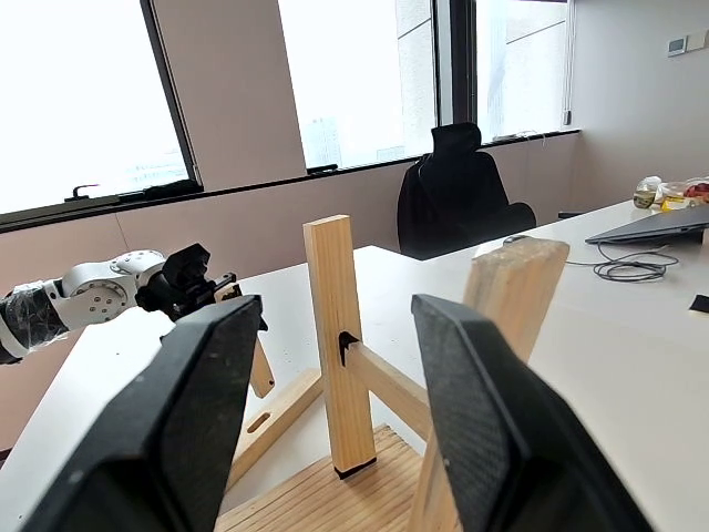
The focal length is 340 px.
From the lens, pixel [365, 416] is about 11.2 inches away.
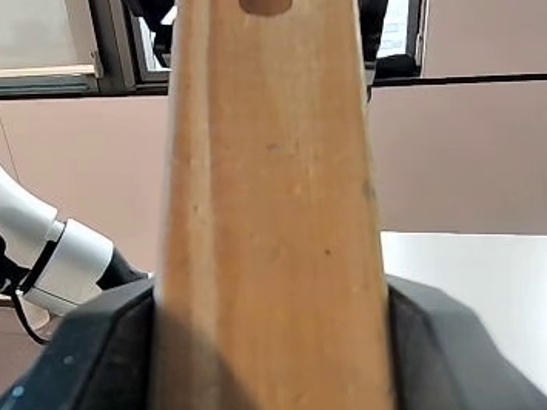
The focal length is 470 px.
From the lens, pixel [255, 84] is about 4.0 inches away.
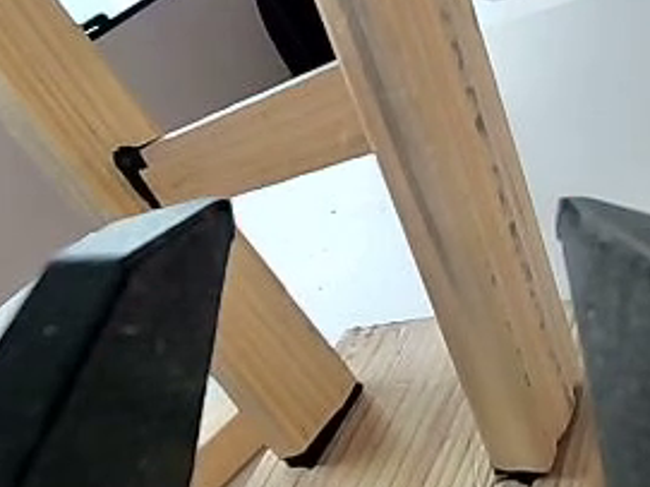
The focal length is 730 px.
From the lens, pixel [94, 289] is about 3.0 inches away.
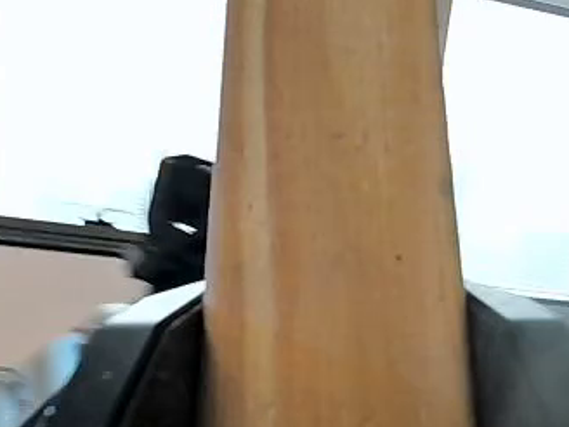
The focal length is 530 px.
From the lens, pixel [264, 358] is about 3.0 inches away.
